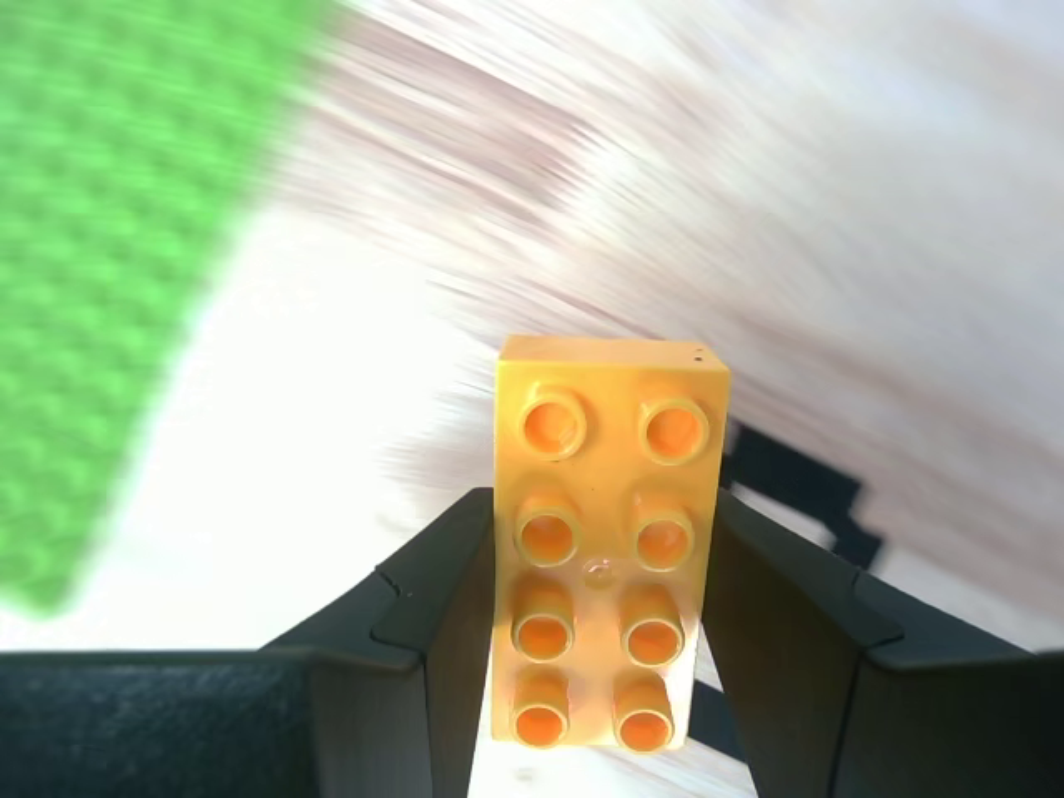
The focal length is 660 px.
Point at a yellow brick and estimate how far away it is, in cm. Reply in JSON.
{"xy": [607, 424], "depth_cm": 9.2}
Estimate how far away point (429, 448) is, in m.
0.222
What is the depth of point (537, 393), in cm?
8.9
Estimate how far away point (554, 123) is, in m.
0.214
